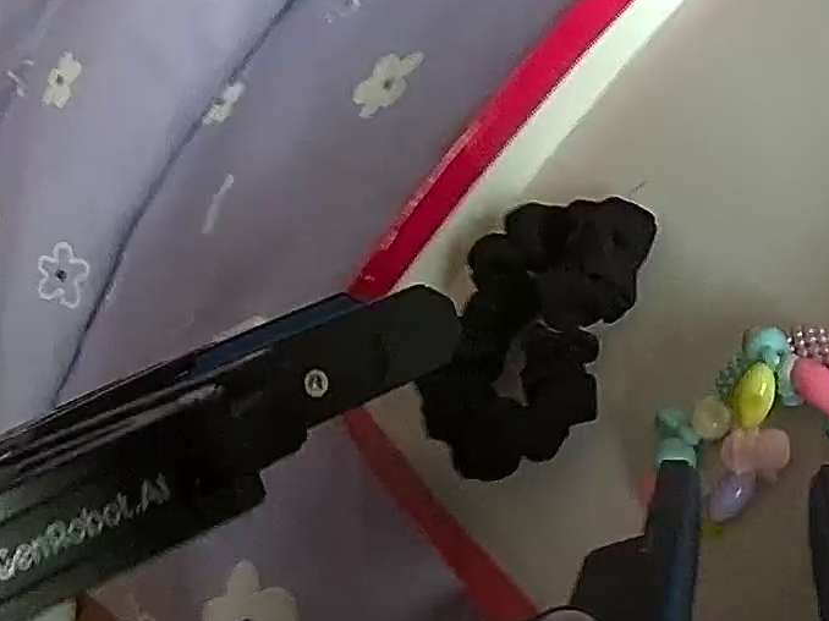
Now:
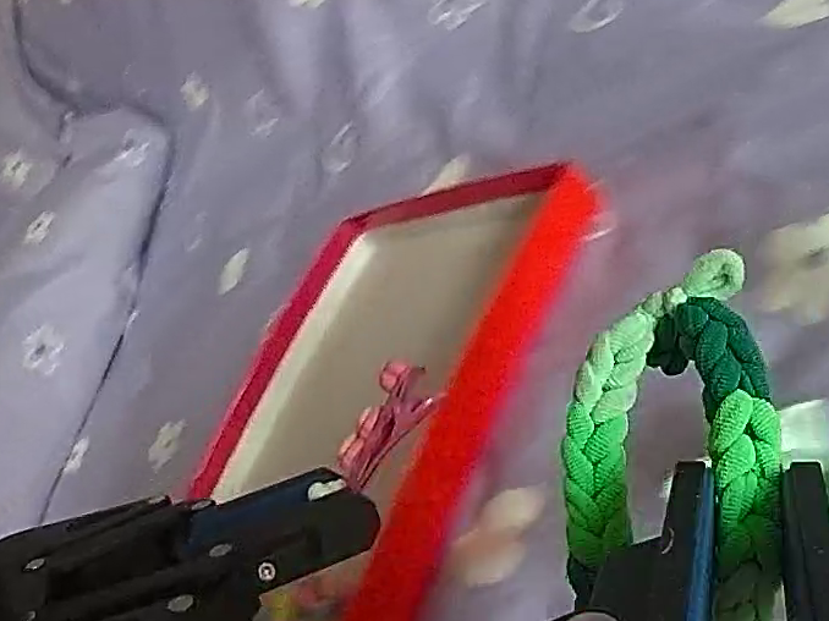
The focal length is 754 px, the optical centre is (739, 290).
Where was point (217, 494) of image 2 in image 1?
[505, 158]
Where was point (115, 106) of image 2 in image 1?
out of view
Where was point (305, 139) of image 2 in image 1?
out of view
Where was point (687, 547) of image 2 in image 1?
on the gripper
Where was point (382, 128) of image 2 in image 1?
out of view
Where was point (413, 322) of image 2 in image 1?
out of view
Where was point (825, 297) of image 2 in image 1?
out of view
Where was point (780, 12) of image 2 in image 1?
out of view
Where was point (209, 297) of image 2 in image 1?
out of view
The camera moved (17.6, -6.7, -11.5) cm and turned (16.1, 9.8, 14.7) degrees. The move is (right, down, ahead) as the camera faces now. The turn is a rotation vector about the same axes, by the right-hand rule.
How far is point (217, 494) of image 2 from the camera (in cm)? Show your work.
In image 1: (505, 158)
Lens distortion: too large to triangulate
Depth ≈ 33.9 cm
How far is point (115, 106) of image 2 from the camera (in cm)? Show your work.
In image 1: out of view, so can't triangulate
Depth ≈ 63.3 cm
